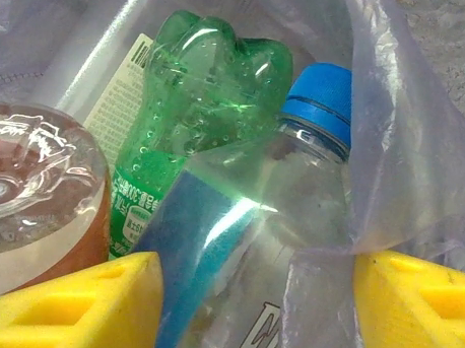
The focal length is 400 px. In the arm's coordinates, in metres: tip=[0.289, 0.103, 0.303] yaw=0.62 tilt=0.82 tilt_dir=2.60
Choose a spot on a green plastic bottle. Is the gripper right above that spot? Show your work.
Green plastic bottle: pixel (217, 85)
Spot straight below the gripper: (387, 243)
Gap right in the picture: about -0.029 m
Gap up in the picture: about 0.063 m
Picture right, in the arm's axes = (cos(yaw), sin(yaw)) = (cos(0.62), sin(0.62)) = (0.814, 0.581)
Picture up, in the arm's axes = (-sin(yaw), cos(yaw)) = (-0.581, 0.814)
Move = gap right * picture right + gap up * picture up = -0.029 * (0.814, 0.581) + 0.063 * (-0.581, 0.814) = (-0.060, 0.034) m
Goal = tip + move = (0.289, 0.103) + (-0.060, 0.034) = (0.229, 0.137) m
Length of the move = sqrt((-0.060)^2 + 0.034^2) = 0.069 m
Lined up (within 0.02 m)? 0.069 >= 0.02, so no
